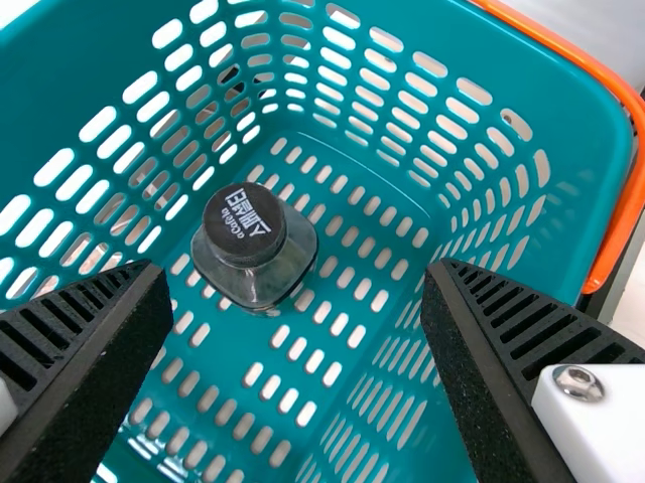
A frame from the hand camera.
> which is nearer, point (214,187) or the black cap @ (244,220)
black cap @ (244,220)
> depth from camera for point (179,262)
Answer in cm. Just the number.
34.9
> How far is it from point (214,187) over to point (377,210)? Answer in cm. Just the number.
15.2
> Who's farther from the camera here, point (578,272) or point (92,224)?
point (92,224)
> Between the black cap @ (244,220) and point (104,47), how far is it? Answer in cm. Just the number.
12.1
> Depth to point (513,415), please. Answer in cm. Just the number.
6.7
